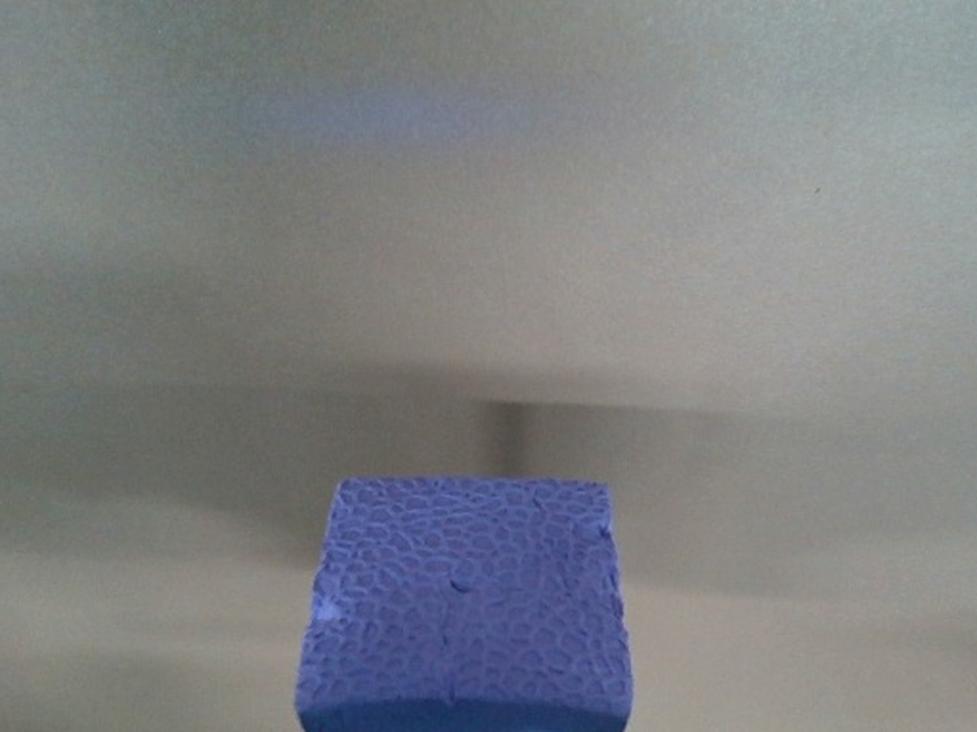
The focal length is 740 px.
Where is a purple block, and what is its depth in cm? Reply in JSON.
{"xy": [467, 635], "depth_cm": 12.9}
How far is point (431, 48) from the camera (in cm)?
14.7
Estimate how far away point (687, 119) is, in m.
0.15
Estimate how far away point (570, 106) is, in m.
0.15
